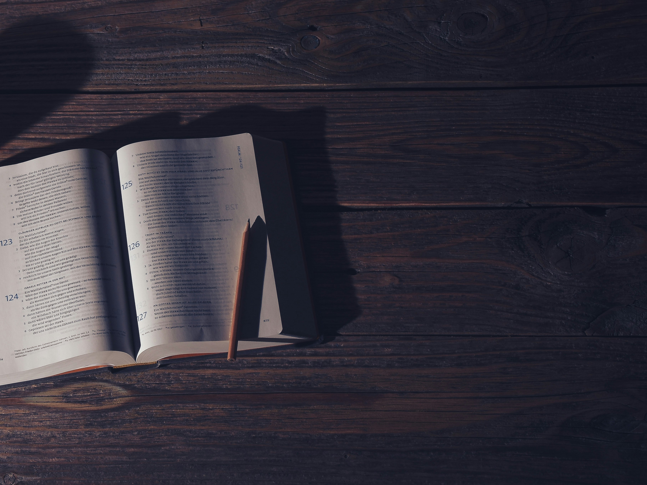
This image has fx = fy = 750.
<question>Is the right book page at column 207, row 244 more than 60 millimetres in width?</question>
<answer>yes</answer>
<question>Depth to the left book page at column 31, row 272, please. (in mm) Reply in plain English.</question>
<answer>In this image, the depth of the left book page at column 31, row 272 is roughly 609 millimetres.</answer>
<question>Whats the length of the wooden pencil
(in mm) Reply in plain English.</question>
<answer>Measured along its longest side, the wooden pencil is about 112 millimetres.</answer>
